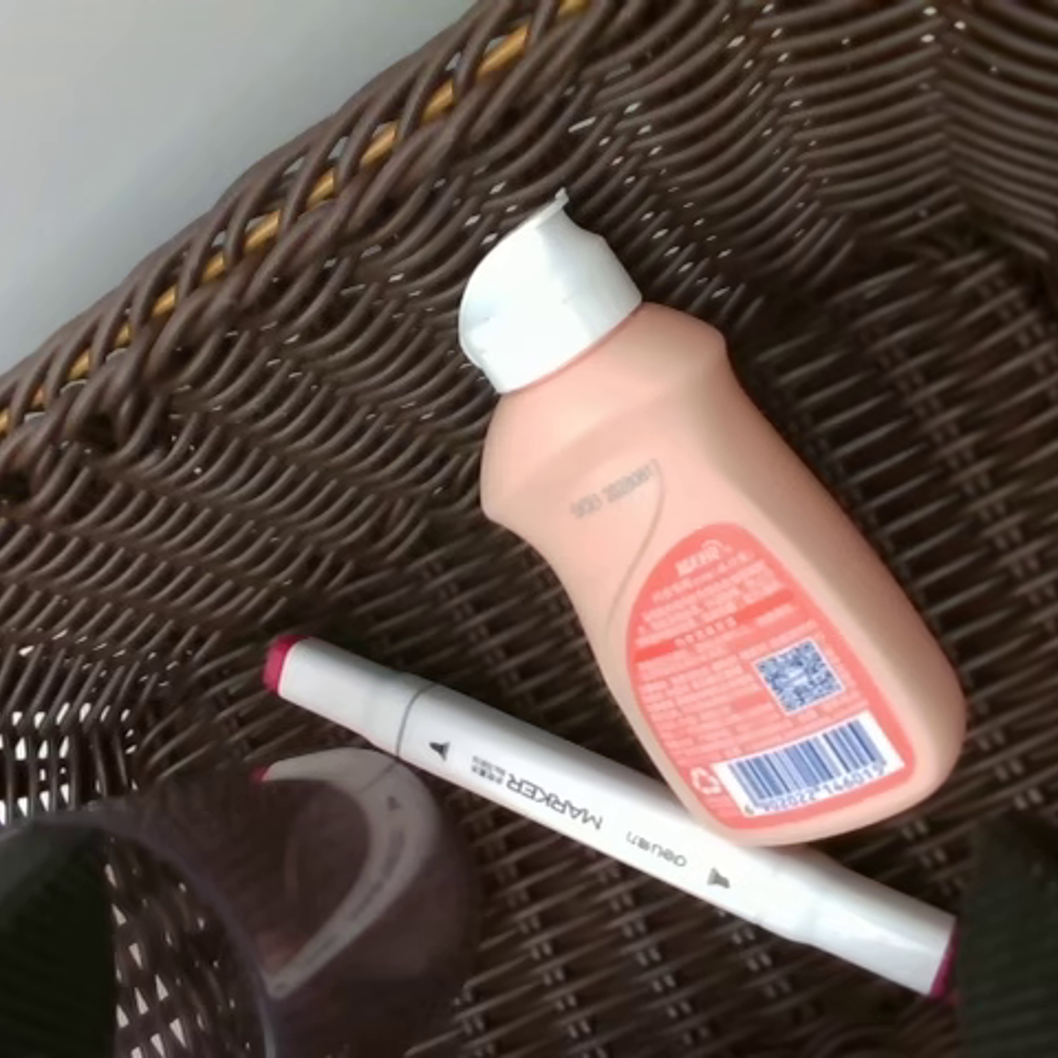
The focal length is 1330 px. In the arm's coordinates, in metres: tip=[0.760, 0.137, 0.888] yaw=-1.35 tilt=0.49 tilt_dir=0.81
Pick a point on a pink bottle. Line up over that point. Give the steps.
Pink bottle: at (713, 596)
Spot straight below the gripper: (702, 712)
Error right in the image ~ 0.003 m
Error up in the image ~ 0.020 m
Image right, in the arm's axes = (cos(yaw), sin(yaw)) = (cos(-1.35), sin(-1.35)) = (0.219, -0.976)
Image up, in the arm's axes = (-sin(yaw), cos(yaw)) = (0.976, 0.219)
Move = error right * image right + error up * image up = 0.003 * (0.219, -0.976) + 0.020 * (0.976, 0.219) = (0.020, 0.001) m
Goal = tip + move = (0.760, 0.137) + (0.020, 0.001) = (0.780, 0.138) m
Length of the move = sqrt(0.020**2 + 0.001**2) = 0.02002 m
Lined up to begin with (within 0.02 m)? 0.02002 >= 0.02, so no
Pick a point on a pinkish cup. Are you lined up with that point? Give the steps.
Pinkish cup: at (316, 884)
Spot straight below the gripper: (702, 712)
Error right in the image ~ -0.065 m
Error up in the image ~ -0.030 m
Image right, in the arm's axes = (cos(yaw), sin(yaw)) = (cos(-1.35), sin(-1.35)) = (0.219, -0.976)
Image up, in the arm's axes = (-sin(yaw), cos(yaw)) = (0.976, 0.219)
Move = error right * image right + error up * image up = -0.065 * (0.219, -0.976) + (-0.030) * (0.976, 0.219) = (-0.044, 0.057) m
Goal = tip + move = (0.760, 0.137) + (-0.044, 0.057) = (0.716, 0.194) m
Length of the move = sqrt((-0.044)**2 + 0.057**2) = 0.072 m
Lined up (within 0.02 m)? 0.072 >= 0.02, so no
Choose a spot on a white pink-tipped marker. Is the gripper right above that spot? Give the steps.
White pink-tipped marker: at (600, 816)
Spot straight below the gripper: (702, 712)
Error right in the image ~ -0.024 m
Error up in the image ~ -0.026 m
Image right, in the arm's axes = (cos(yaw), sin(yaw)) = (cos(-1.35), sin(-1.35)) = (0.219, -0.976)
Image up, in the arm's axes = (-sin(yaw), cos(yaw)) = (0.976, 0.219)
Move = error right * image right + error up * image up = -0.024 * (0.219, -0.976) + (-0.026) * (0.976, 0.219) = (-0.031, 0.018) m
Goal = tip + move = (0.760, 0.137) + (-0.031, 0.018) = (0.729, 0.155) m
Length of the move = sqrt((-0.031)**2 + 0.018**2) = 0.036 m
Lined up (within 0.02 m)? 0.036 >= 0.02, so no
